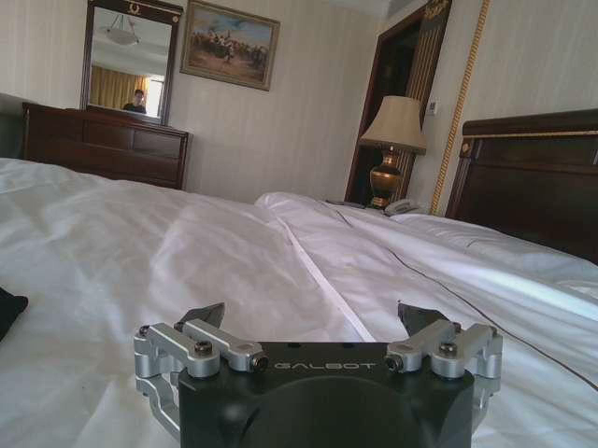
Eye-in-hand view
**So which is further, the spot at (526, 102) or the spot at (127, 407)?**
The spot at (526, 102)

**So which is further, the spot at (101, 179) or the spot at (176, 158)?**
The spot at (176, 158)

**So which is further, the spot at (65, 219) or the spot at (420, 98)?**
The spot at (420, 98)

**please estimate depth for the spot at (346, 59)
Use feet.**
About 11.4 ft

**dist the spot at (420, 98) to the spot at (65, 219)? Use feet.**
About 7.9 ft

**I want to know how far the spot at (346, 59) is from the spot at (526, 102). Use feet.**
About 7.1 ft

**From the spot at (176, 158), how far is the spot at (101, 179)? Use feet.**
About 5.3 ft

